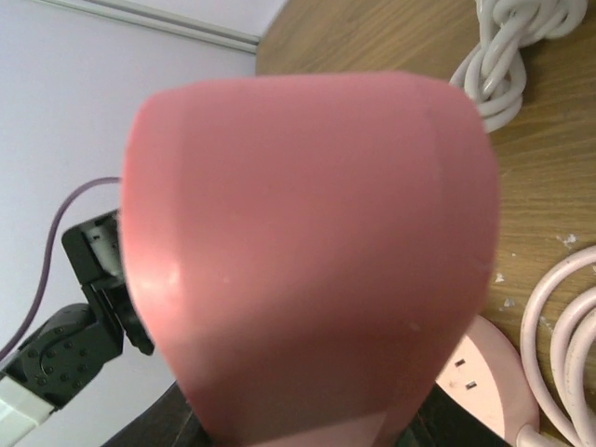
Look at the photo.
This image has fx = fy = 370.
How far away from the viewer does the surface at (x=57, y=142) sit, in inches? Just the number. 23.6
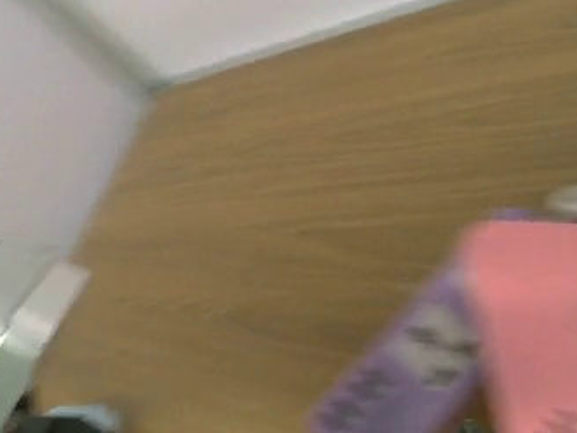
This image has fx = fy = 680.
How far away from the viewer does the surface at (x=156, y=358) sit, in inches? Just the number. 21.6
